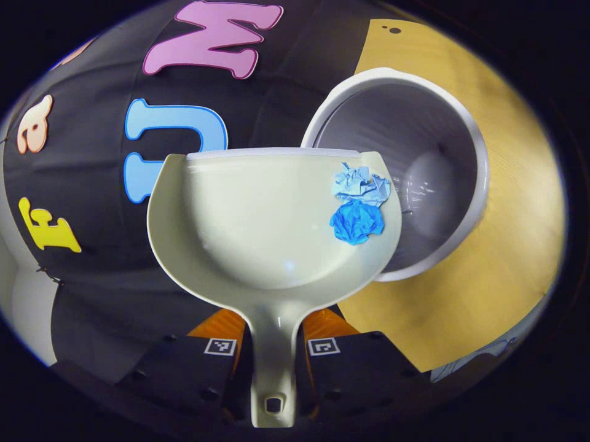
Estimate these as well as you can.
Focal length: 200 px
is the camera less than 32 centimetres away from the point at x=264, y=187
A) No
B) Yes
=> B
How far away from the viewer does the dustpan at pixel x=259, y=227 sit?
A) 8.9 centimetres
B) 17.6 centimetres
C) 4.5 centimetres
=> B
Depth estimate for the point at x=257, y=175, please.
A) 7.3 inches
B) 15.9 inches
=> A
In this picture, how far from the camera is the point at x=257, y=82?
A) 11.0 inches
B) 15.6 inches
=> B
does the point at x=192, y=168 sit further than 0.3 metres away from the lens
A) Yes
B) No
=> B
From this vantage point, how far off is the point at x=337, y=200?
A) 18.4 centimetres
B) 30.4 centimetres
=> A
